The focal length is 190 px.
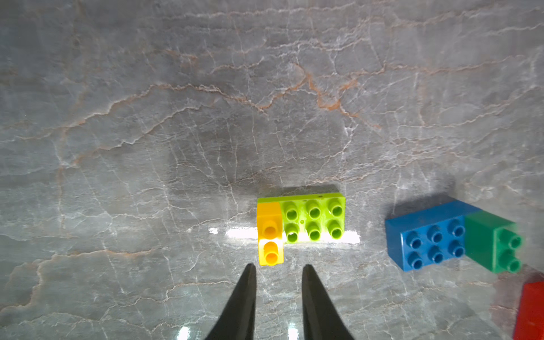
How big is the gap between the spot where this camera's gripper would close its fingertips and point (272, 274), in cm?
6.6

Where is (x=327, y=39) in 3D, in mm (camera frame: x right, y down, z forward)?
(32, -77, 121)

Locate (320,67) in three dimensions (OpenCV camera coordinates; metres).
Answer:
(0.029, -0.062, 0.124)

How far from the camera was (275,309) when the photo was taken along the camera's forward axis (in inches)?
6.36

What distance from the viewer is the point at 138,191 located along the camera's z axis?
0.429ft

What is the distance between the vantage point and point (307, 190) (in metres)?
0.141

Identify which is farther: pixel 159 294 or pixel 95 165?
pixel 159 294

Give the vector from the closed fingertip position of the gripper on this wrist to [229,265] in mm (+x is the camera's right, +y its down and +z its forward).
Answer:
(-37, 21, 53)

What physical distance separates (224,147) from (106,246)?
11.1 cm

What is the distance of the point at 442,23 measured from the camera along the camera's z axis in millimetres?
125

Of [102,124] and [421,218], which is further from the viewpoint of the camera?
[421,218]

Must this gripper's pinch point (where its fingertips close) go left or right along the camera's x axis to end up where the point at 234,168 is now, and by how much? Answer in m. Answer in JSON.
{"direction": "left", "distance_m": 0.030}

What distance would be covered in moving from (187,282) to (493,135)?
0.259m

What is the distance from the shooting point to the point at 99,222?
0.133 meters

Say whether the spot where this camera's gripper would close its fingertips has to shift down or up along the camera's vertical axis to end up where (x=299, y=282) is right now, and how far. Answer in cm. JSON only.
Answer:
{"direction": "down", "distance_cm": 3.8}

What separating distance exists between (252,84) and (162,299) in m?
0.169

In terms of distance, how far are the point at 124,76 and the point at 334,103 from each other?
0.134 meters

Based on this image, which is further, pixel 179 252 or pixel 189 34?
pixel 179 252

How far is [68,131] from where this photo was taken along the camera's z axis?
119 mm

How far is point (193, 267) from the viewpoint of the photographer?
14.7 cm

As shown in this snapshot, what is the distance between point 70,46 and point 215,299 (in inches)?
7.30

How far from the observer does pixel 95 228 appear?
13.4cm

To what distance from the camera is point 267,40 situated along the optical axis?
0.388 ft

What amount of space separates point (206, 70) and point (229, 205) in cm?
8.6

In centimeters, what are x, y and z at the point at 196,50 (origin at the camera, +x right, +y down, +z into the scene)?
(-4.9, -6.7, 11.6)
